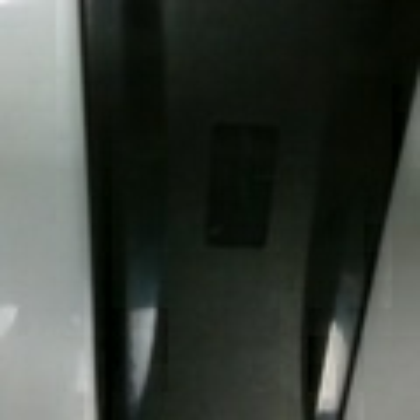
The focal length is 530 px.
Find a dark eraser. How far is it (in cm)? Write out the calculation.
Pixel: (239, 183)
Endpoints: (235, 247), (246, 128)
Size in the image = sqrt((246 - 235)**2 + (247 - 128)**2) = 120 px
Actual size ~ 2.0 cm
Distance = focal length * actual size / size in the image = 530 * 2.0 / 120 = 8.8 cm
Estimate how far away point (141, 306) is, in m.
0.094
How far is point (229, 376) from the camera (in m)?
0.100
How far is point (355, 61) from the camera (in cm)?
7.5
